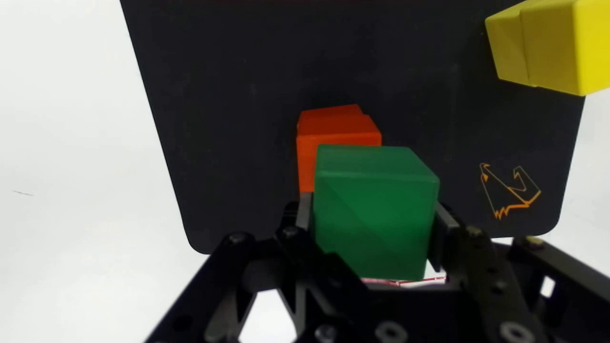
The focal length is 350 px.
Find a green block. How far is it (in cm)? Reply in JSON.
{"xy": [375, 193], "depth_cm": 14.5}
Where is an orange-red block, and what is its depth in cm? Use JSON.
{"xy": [331, 125], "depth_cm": 22.9}
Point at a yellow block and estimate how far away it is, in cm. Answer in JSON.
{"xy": [549, 34], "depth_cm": 19.6}
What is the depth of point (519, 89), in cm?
29.3
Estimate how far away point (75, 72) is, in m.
0.310
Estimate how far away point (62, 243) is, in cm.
38.9
